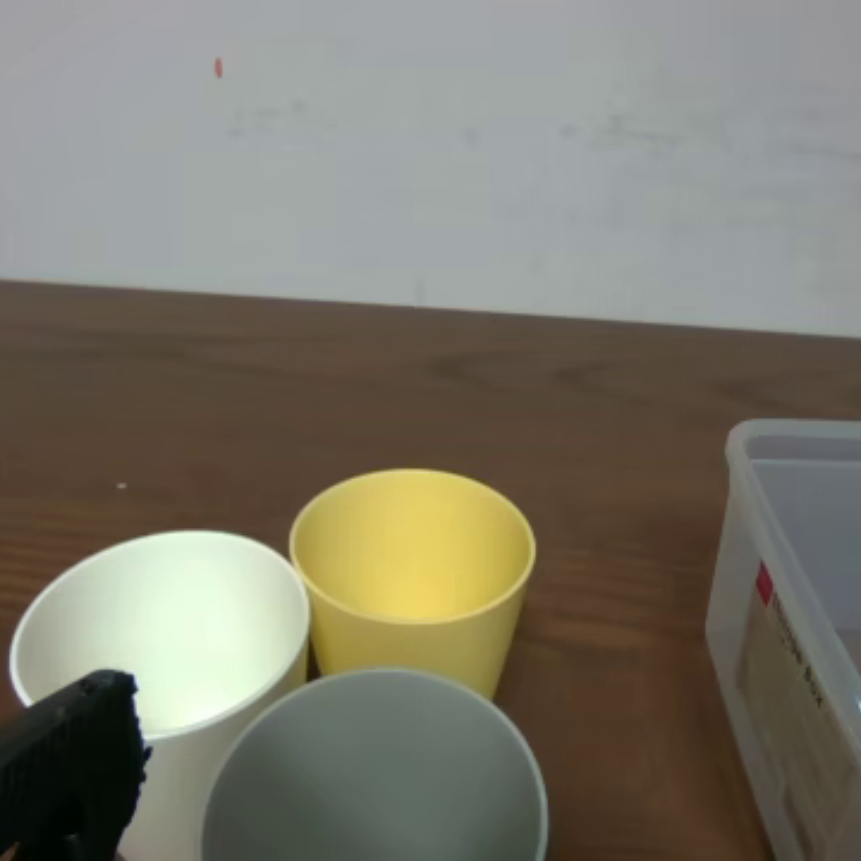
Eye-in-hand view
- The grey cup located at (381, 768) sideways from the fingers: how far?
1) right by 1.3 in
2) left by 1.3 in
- 2)
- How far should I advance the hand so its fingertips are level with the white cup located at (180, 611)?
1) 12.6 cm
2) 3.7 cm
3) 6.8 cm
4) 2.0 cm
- 1)
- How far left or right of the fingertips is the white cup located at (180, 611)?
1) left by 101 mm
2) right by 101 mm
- 1)
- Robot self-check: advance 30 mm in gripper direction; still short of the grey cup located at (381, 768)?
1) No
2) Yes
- 2)
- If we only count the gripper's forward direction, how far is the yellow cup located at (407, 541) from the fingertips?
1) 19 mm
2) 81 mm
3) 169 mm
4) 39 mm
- 3)
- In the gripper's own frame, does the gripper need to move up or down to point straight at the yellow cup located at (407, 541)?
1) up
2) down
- 2)
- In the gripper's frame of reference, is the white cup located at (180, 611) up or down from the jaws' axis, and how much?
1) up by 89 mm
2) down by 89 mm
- 2)
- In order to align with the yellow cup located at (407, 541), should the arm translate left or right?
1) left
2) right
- 1)
